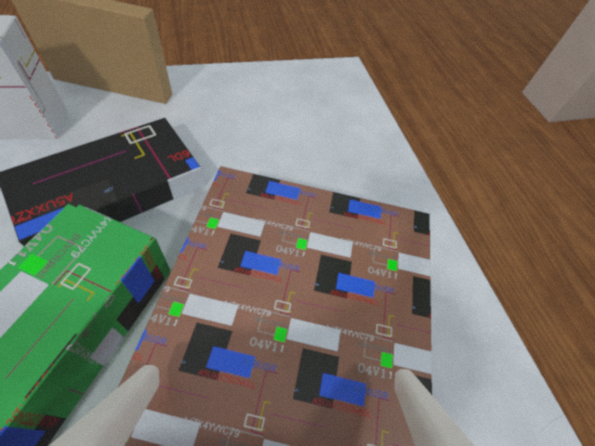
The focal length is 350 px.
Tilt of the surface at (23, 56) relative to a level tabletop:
90°
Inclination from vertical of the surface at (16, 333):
90°
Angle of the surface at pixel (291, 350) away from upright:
90°
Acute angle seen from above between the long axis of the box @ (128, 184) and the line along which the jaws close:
36°
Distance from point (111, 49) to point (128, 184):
13.8 centimeters
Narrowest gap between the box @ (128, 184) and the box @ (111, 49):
4.6 centimeters
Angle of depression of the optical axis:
56°
